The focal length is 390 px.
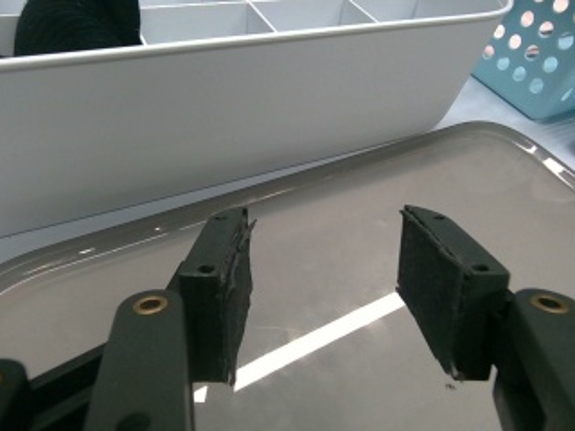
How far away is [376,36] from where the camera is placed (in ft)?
0.519

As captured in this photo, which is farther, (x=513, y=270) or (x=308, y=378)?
(x=513, y=270)

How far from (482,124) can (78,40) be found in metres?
0.229

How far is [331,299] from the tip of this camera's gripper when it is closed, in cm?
5.3

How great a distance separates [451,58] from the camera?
19.4 cm

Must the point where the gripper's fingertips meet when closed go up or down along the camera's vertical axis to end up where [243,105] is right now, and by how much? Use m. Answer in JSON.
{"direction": "up", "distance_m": 0.052}

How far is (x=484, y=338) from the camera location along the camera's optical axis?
7.5cm

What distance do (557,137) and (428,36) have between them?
15.4cm

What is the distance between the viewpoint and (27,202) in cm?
14.6

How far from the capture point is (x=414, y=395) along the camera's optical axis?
0.138 m

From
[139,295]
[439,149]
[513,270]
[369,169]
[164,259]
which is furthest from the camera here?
[439,149]

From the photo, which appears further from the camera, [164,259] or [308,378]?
[164,259]

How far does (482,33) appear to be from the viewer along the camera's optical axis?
0.623ft

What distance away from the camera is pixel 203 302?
0.236 feet

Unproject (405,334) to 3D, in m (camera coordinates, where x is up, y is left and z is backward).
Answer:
(-0.047, -0.046, -0.153)

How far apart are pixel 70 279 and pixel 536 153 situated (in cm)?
26.3

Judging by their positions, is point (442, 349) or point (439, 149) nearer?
point (442, 349)

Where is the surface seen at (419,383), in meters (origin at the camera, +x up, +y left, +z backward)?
(-0.061, -0.048, -0.141)

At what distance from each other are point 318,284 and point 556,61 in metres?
0.219

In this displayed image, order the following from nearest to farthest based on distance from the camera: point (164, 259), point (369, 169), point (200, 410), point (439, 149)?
point (200, 410), point (164, 259), point (369, 169), point (439, 149)

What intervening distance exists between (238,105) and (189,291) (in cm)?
10.1

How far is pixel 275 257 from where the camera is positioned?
6.61 inches

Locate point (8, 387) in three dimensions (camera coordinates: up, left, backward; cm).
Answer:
(-2.3, 3.7, -5.1)

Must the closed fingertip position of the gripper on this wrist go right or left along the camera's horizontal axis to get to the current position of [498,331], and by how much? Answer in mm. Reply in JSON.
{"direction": "right", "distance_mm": 30}

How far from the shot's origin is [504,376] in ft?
0.225

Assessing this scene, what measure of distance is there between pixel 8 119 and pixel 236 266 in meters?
0.091

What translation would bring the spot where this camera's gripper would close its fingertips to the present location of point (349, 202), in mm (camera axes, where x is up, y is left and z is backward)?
(14, -21, -81)
